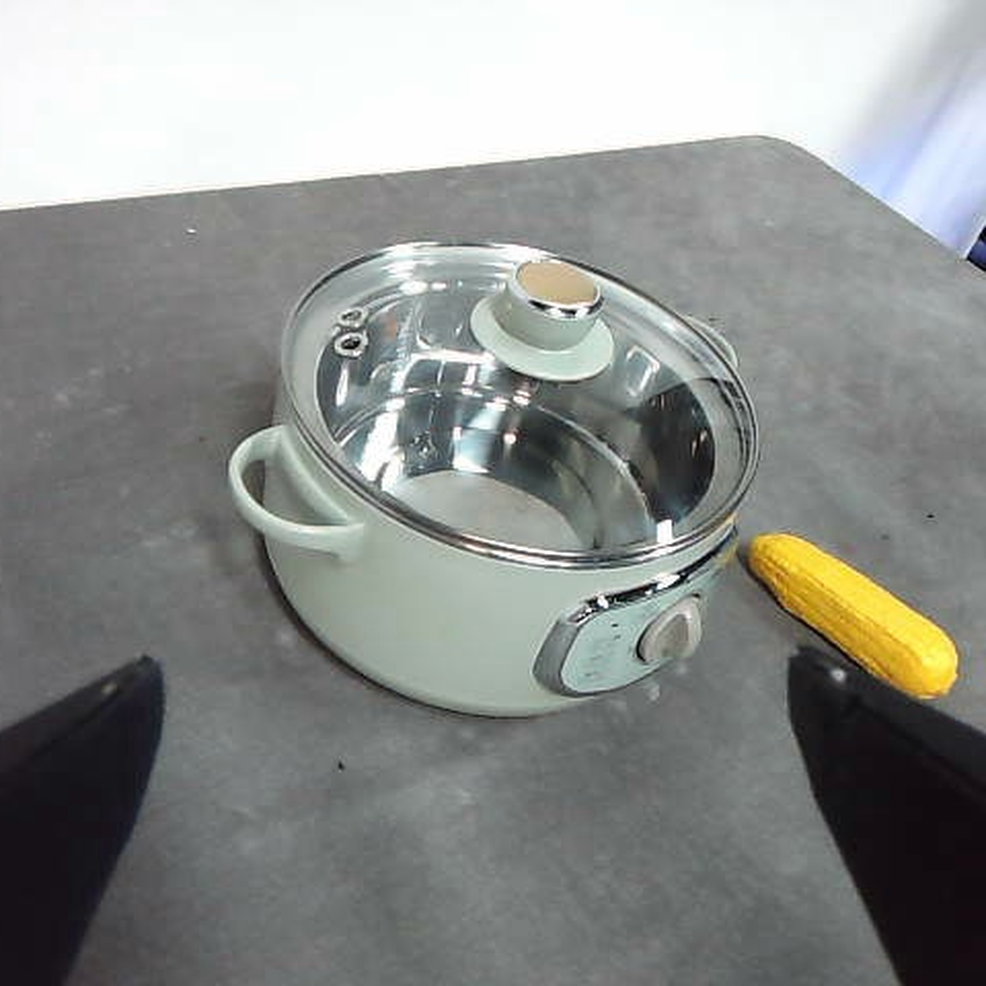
- Should the jaws be shifted right to match up with the round knob at [674, 635]?
= Yes
- How distant is the pot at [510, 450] from the gripper fingertips? Answer in centimeters.
= 44.8
- How far does the TCP still need to travel forward to reach the level of the lid? Answer in centimeters.
= 42.5
